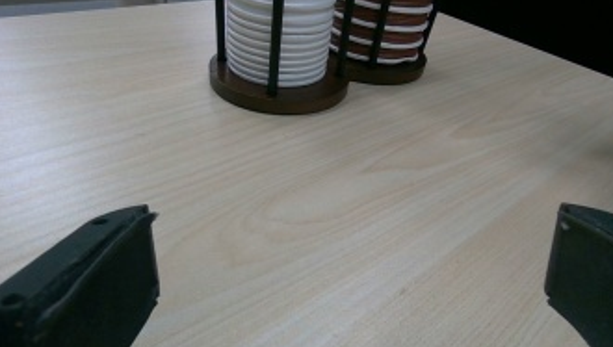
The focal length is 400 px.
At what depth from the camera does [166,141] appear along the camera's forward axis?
0.240 meters

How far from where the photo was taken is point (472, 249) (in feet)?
0.645

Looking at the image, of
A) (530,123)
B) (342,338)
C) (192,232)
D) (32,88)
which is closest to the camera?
(342,338)

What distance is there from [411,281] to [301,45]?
0.171 m

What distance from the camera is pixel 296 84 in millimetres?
287

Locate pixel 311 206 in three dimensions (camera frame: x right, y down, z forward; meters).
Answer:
(0.003, 0.017, 0.209)

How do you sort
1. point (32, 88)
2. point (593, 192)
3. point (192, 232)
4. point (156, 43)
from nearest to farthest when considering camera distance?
1. point (192, 232)
2. point (593, 192)
3. point (32, 88)
4. point (156, 43)

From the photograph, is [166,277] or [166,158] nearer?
[166,277]

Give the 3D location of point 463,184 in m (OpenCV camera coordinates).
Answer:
(0.095, 0.007, 0.240)

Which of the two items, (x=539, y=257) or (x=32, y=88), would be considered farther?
(x=32, y=88)

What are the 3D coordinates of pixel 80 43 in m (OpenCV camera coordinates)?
(-0.184, -0.106, 0.336)

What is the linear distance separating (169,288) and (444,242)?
0.130 m

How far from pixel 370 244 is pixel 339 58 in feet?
0.547

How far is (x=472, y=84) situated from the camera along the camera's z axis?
365mm

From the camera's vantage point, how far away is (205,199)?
0.204m

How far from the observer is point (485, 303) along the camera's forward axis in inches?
6.73

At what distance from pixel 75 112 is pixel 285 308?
18.9 cm

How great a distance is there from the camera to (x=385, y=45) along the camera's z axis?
1.069 feet

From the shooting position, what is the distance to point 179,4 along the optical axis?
0.447m

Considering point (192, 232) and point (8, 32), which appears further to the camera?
point (8, 32)

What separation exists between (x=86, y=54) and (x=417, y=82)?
0.887ft

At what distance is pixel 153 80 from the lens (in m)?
0.299

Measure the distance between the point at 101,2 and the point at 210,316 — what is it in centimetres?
159.7
